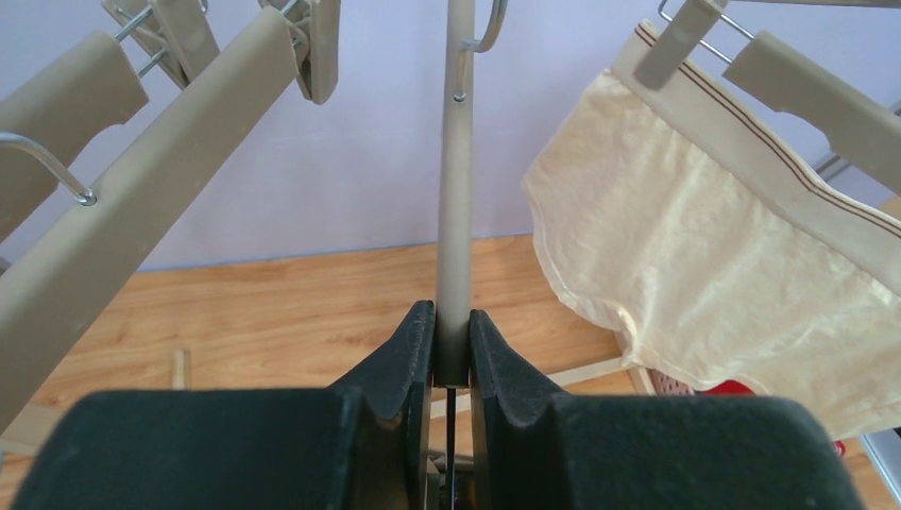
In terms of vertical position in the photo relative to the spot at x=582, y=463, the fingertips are further up.
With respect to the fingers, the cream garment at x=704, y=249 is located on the right.
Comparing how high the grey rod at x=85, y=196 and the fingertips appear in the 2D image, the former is higher.
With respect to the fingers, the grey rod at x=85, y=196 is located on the left.
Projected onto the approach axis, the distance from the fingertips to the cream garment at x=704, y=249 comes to 143 mm.
